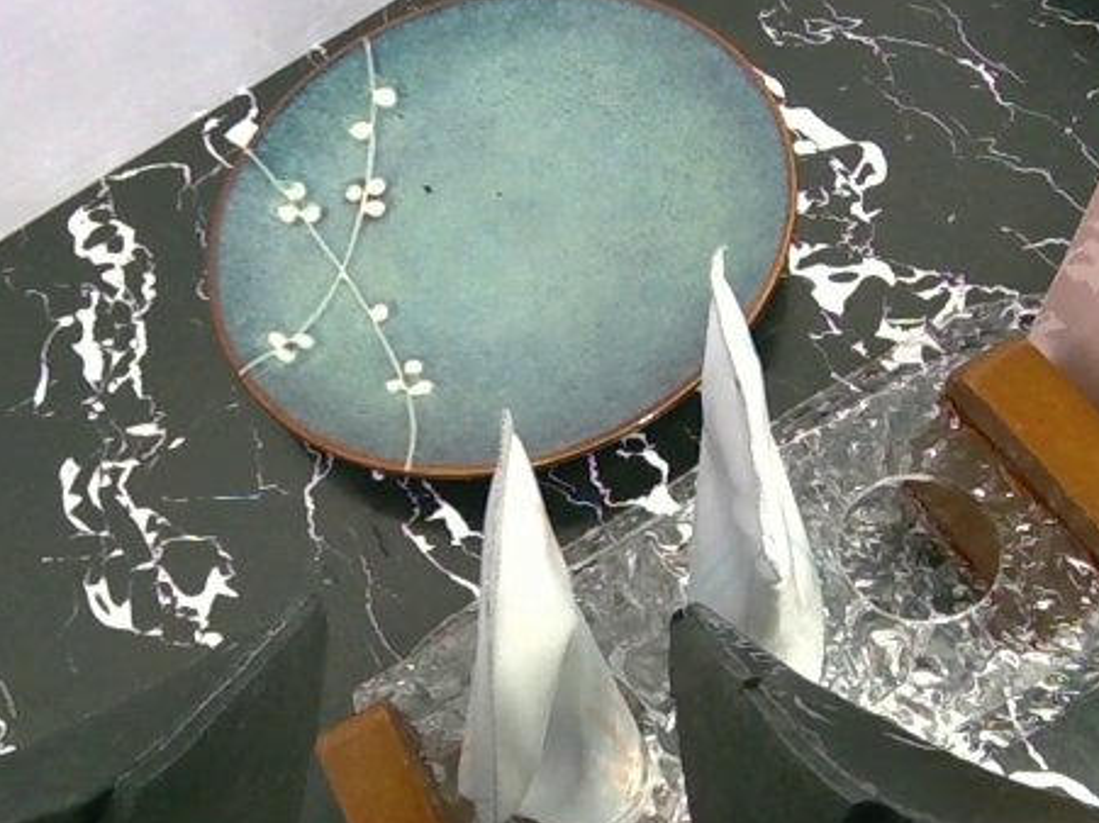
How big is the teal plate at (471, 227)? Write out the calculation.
Physical size ≈ 20.8 cm
Edge pixels: (227, 342), (782, 121)
Size in pixels = √((782 - 227)² + (342 - 121)²) = 597 px
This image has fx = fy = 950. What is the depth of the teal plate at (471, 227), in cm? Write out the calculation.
Depth = focal length · physical size / size in pixels = 950 · 20.8 / 597 = 33.1 cm
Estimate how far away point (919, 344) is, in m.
0.31
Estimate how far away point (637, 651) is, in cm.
22.1
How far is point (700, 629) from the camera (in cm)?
13.3
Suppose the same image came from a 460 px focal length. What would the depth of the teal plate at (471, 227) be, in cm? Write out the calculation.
Depth = focal length · physical size / size in pixels = 460 · 20.8 / 597 = 16.0 cm
